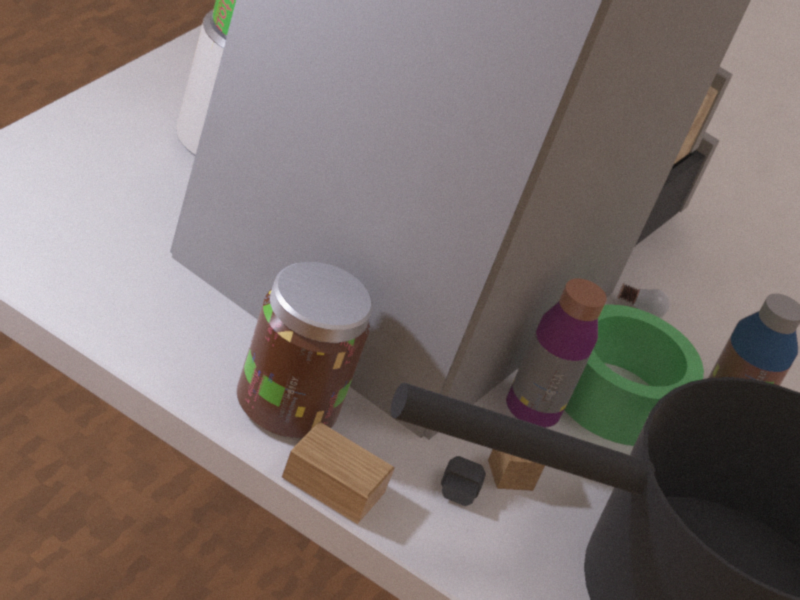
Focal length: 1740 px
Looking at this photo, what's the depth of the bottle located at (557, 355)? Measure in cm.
121
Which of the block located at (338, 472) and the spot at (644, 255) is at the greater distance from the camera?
spot at (644, 255)
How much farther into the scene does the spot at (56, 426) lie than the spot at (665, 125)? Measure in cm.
85
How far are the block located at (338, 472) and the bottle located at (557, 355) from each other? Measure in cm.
19
